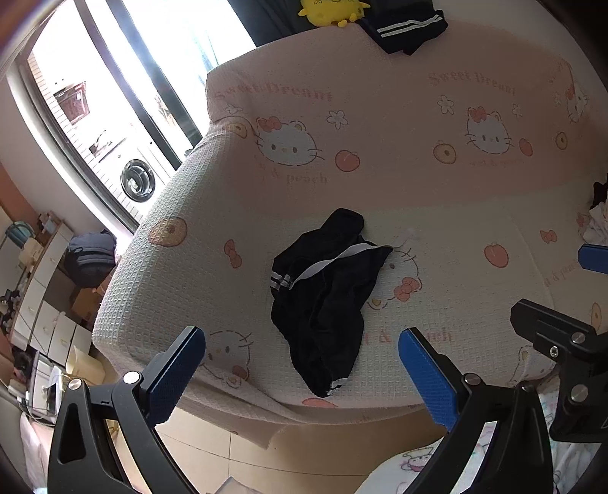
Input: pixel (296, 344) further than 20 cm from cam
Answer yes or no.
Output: Yes.
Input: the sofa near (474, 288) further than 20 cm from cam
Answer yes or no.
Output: Yes.
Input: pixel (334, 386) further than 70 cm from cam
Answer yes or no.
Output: No.
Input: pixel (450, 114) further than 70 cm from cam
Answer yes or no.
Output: No.
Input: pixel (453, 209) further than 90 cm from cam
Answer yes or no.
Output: No.
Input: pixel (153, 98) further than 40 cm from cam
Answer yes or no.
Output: Yes.
